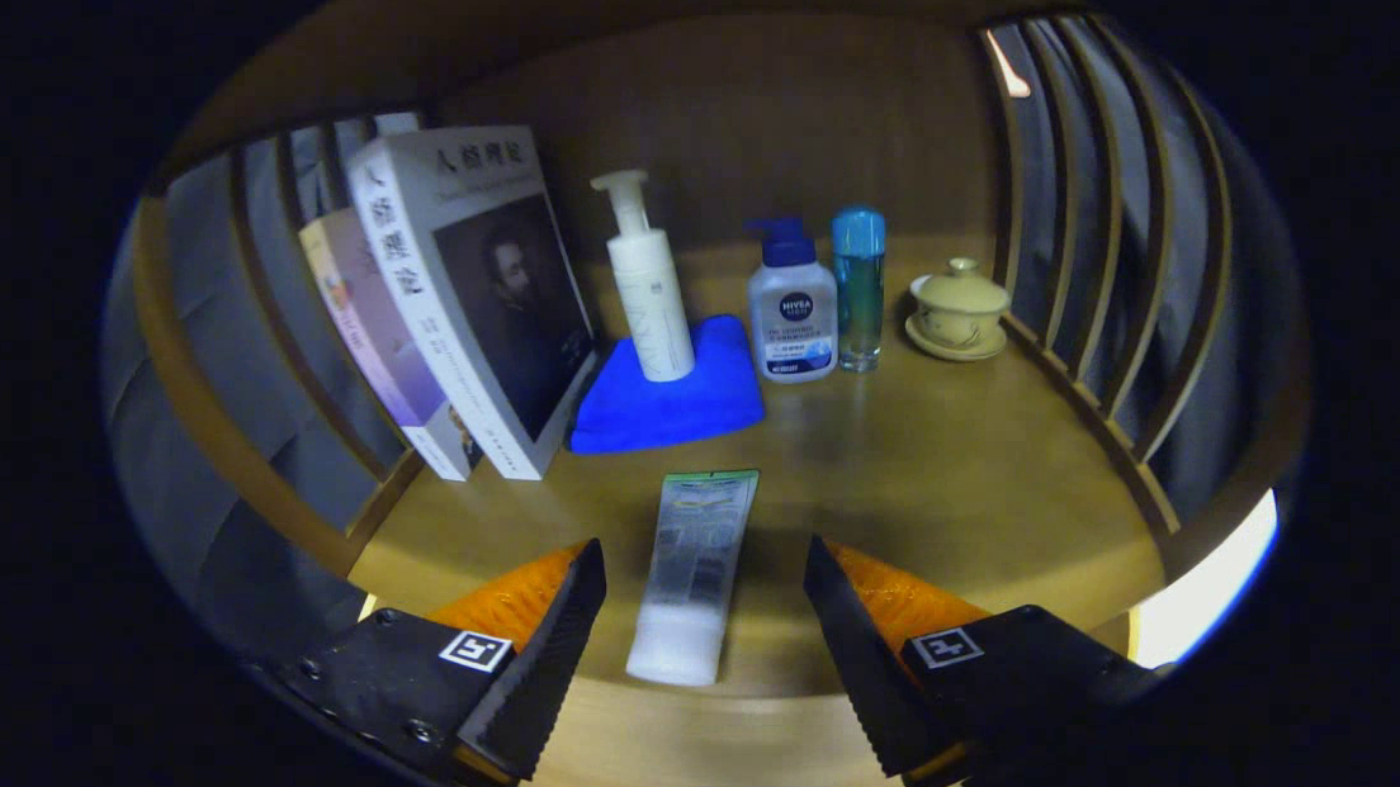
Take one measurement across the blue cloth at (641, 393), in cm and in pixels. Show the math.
Real size ≈ 13.0 cm
Edge pixels: (578, 410), (752, 366)
Size in pixels = √((752 − 578)² + (410 − 366)²) = 179 px
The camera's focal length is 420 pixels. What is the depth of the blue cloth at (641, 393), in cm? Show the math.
Distance from the camera = focal length × real size / size in pixels = 420 × 13.0 / 179 = 30.5 cm
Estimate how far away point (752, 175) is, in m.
0.307
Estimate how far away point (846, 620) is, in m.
0.094
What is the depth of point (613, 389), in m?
0.303
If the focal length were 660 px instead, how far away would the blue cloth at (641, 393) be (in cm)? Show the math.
Distance from the camera = focal length × real size / size in pixels = 660 × 13.0 / 179 = 47.9 cm
